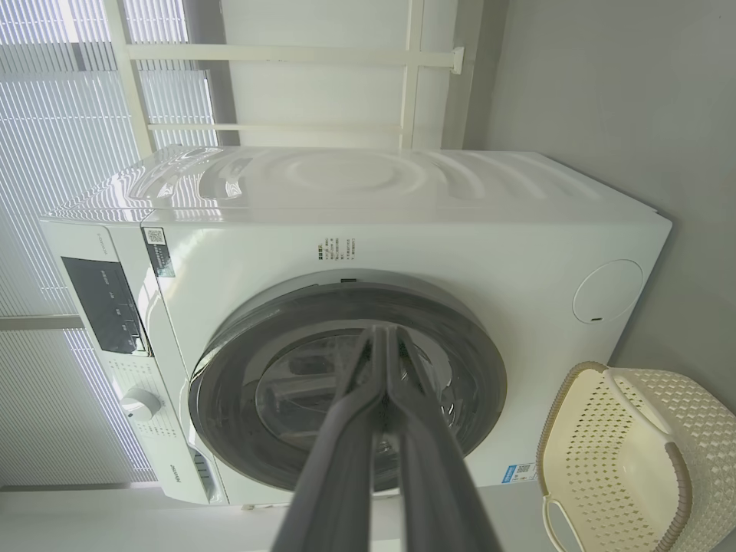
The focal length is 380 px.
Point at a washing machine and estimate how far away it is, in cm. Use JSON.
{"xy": [241, 251], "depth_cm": 46.4}
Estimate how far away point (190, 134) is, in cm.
128.4
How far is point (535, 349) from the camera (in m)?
0.593
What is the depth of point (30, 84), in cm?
124.8
